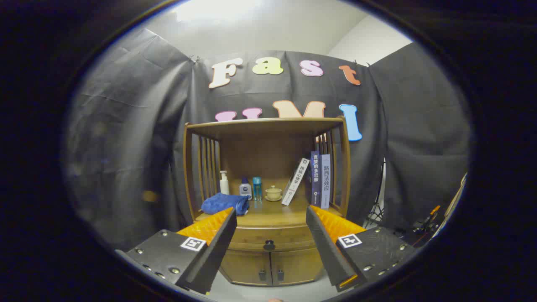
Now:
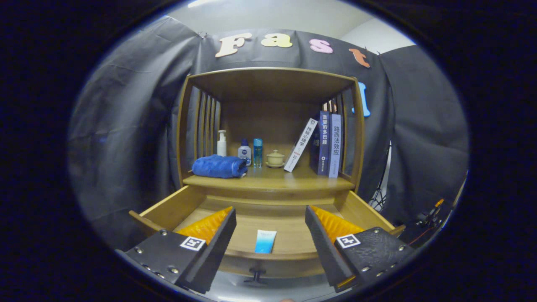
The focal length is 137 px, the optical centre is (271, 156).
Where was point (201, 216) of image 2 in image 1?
hidden
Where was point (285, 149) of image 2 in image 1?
[281, 183]
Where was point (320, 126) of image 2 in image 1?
[312, 165]
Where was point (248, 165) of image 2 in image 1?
[249, 199]
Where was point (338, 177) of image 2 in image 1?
[329, 207]
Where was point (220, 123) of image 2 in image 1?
[220, 160]
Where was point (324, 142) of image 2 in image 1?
[315, 180]
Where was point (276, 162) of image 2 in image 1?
[274, 197]
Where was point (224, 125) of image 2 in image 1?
[224, 162]
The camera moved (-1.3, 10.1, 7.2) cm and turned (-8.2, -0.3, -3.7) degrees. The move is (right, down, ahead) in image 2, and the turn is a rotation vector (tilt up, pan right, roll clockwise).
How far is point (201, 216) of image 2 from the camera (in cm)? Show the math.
Same point in image 1: hidden, so can't triangulate
Depth by eye ~ 34.9 cm
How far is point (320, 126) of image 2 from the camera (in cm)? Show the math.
Same point in image 1: (312, 165)
Lens distortion: too large to triangulate
Depth by eye ~ 46.8 cm
